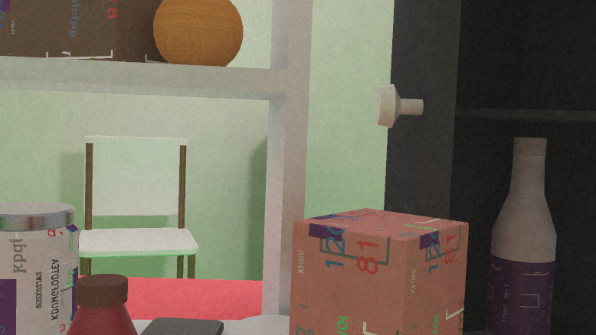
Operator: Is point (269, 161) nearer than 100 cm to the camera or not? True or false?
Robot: True.
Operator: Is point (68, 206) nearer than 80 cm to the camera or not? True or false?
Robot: True.
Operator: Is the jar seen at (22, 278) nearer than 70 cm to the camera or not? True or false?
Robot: True.
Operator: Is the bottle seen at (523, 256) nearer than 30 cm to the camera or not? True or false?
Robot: False.
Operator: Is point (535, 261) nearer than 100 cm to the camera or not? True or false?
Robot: True.
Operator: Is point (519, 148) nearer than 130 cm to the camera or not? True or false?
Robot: True.
